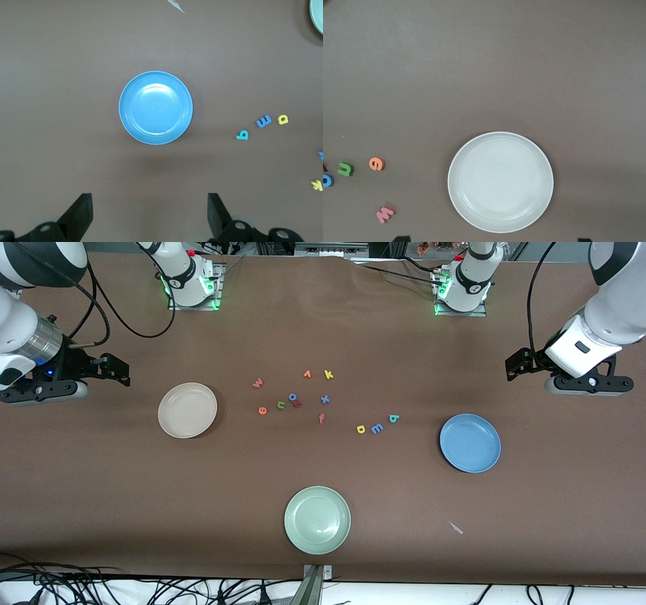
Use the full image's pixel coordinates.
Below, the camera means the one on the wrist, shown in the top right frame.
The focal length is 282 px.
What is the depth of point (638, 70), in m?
0.509
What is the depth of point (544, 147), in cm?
53.6
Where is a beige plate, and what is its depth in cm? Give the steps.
Location: (501, 182)
Edge pixels: (447, 182), (553, 182)
Size in the image = 553 - 447 = 106 px
Actual size: about 19.9 cm
Depth = focal length * actual size / size in the image = 282 * 19.9 / 106 = 52.9 cm
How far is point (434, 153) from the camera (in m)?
0.544
